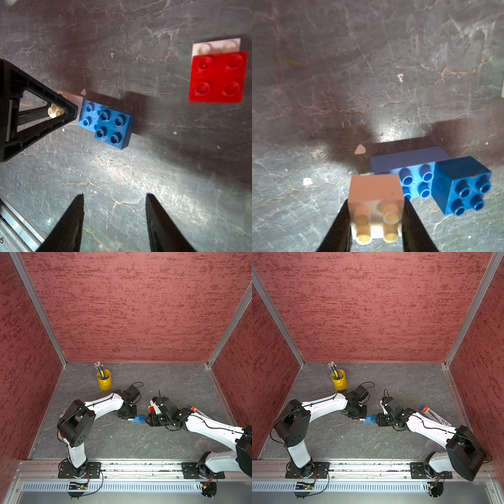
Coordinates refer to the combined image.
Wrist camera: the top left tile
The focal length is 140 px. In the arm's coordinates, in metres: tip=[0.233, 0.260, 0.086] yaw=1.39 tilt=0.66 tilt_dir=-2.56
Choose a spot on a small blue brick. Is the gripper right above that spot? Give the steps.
Small blue brick: at (112, 128)
Going straight down, the gripper lands at: (144, 171)
Offset right in the picture ≈ -0.020 m
Offset up in the picture ≈ 0.046 m
Picture right, in the arm's axes = (cos(yaw), sin(yaw)) = (cos(1.39), sin(1.39)) = (0.180, 0.984)
Picture up, in the arm's axes = (-sin(yaw), cos(yaw)) = (-0.984, 0.180)
Move = offset right * picture right + offset up * picture up = -0.020 * (0.180, 0.984) + 0.046 * (-0.984, 0.180) = (-0.049, -0.011) m
New position = tip + move = (0.233, 0.260) + (-0.049, -0.011) = (0.184, 0.249) m
Length of the move = sqrt((-0.049)^2 + (-0.011)^2) = 0.050 m
Lined up (within 0.02 m)? 0.050 >= 0.02, so no
